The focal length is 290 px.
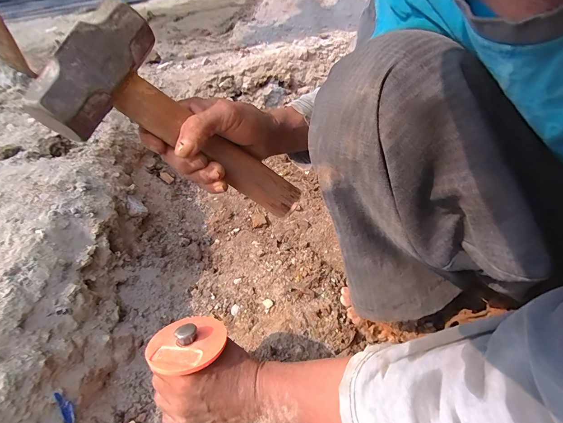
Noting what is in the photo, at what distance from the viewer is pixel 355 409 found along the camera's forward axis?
0.674ft

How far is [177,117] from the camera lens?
24.7 centimetres

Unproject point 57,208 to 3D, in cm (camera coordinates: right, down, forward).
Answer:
(-32.2, -0.5, 40.1)

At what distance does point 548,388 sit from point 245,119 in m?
0.26

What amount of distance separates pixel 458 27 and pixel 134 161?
59.7 centimetres

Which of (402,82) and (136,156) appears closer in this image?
(402,82)

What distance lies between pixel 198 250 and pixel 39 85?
1.261ft

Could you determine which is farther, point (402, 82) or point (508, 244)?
point (508, 244)

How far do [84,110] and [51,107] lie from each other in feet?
0.06

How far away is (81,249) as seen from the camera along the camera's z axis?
389 millimetres

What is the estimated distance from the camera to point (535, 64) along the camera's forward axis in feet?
0.48

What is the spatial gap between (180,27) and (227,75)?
0.99 metres

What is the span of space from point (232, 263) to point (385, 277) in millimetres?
316

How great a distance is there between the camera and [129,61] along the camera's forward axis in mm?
224

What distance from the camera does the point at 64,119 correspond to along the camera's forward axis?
0.19m

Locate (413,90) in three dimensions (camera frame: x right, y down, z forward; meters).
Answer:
(0.073, -0.067, 0.161)

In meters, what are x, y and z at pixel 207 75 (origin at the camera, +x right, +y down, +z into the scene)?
(-0.216, -0.396, 0.831)

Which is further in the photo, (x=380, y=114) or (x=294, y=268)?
(x=294, y=268)

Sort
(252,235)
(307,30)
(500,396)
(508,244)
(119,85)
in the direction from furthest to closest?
(307,30) → (252,235) → (119,85) → (508,244) → (500,396)

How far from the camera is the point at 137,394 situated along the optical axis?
342mm

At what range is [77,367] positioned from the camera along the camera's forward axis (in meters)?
0.32

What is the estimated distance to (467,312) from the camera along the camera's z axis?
374 mm

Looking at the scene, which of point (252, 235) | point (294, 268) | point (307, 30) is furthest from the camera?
point (307, 30)
